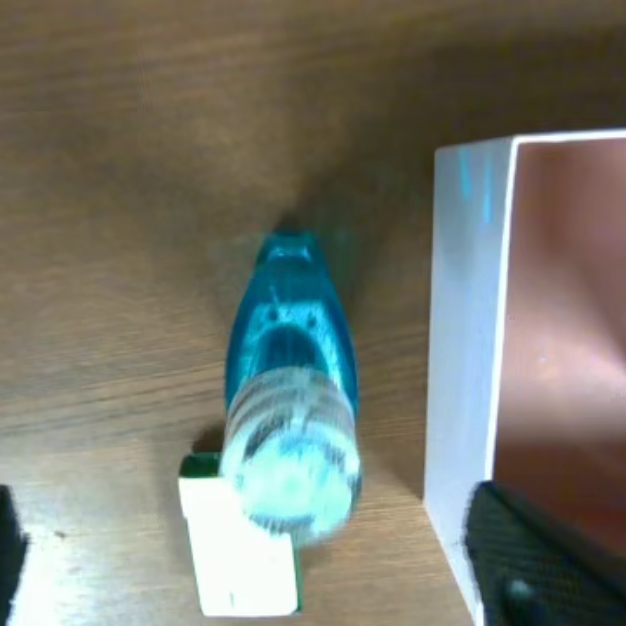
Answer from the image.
What distance lies between the teal bottle at 293,397 and the tips of the gripper? Roughly is fine.
Answer:
42 mm
